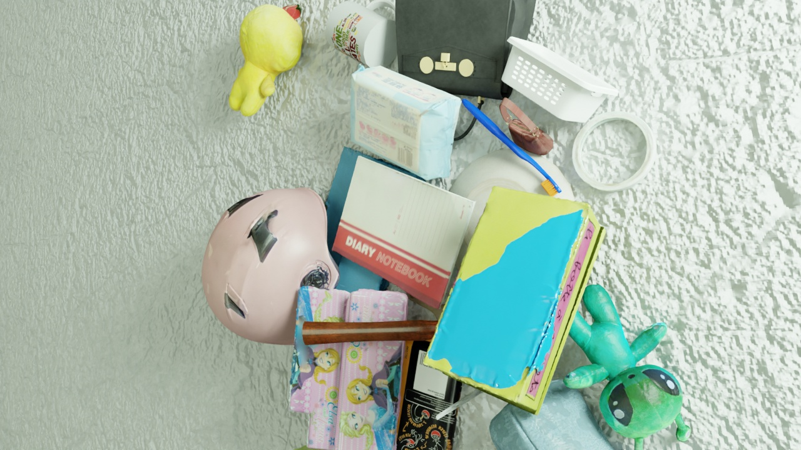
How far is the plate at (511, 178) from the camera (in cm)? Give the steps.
Edges: (464, 240), (573, 192)
True span parallel to the image plane ≈ 15.3 cm
Apparent span = √((573 - 464)² + (240 - 192)²) = 119 px
Focal length ≈ 570 px
Depth = focal length · true span / apparent span = 570 · 15.3 / 119 = 73.3 cm
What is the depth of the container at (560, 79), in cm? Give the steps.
Edges: (511, 36), (615, 95)
True span parallel to the image plane ≈ 14.2 cm
Apparent span = √((615 - 511)² + (95 - 36)²) = 120 px
Depth = focal length · true span / apparent span = 570 · 14.2 / 120 = 67.5 cm
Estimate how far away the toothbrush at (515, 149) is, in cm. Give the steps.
Edges: (465, 99), (558, 193)
True span parallel to the image plane ≈ 16.5 cm
Apparent span = √((558 - 465)² + (193 - 99)²) = 132 px
Depth = focal length · true span / apparent span = 570 · 16.5 / 132 = 71.2 cm
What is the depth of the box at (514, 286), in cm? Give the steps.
Edges: (556, 198), (484, 391)
True span parallel to the image plane ≈ 22.5 cm
Apparent span = √((556 - 484)² + (391 - 198)²) = 206 px
Depth = focal length · true span / apparent span = 570 · 22.5 / 206 = 62.3 cm
